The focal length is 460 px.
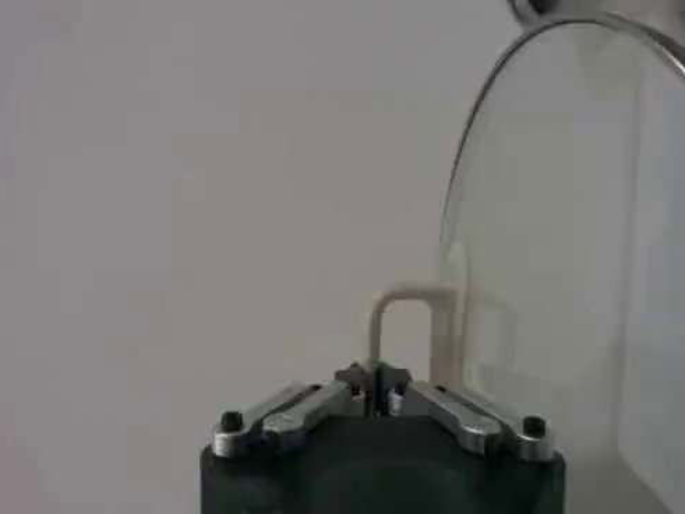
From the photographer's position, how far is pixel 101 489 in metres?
0.72

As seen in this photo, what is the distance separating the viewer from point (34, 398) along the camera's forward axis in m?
0.70

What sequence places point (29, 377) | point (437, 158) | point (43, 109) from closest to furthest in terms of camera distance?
point (437, 158)
point (43, 109)
point (29, 377)

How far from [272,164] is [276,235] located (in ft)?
0.32

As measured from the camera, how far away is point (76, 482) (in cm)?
72.1

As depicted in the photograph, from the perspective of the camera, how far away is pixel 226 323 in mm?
672

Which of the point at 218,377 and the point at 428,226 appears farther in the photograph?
the point at 218,377

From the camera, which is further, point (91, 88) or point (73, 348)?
point (73, 348)

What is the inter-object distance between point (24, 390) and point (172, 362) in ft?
0.79

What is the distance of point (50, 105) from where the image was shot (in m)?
0.64

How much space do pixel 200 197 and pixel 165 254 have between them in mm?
98

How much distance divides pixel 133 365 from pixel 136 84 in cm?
40.1

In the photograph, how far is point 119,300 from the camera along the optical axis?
66.9cm

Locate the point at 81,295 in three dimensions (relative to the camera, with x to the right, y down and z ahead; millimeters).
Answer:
(-382, 56, 675)

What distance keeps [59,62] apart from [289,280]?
1.428 feet

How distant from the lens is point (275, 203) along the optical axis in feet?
2.10

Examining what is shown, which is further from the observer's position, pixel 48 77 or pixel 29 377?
pixel 29 377

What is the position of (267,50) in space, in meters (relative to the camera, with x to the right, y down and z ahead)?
(-0.099, -0.272, 0.608)

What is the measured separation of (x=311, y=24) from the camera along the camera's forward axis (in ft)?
1.96

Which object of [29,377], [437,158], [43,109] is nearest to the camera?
[437,158]

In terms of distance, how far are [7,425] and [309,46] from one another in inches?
28.49

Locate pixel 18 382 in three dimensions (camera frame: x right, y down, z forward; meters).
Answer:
(-0.493, 0.190, 0.701)

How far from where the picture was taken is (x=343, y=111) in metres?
0.61
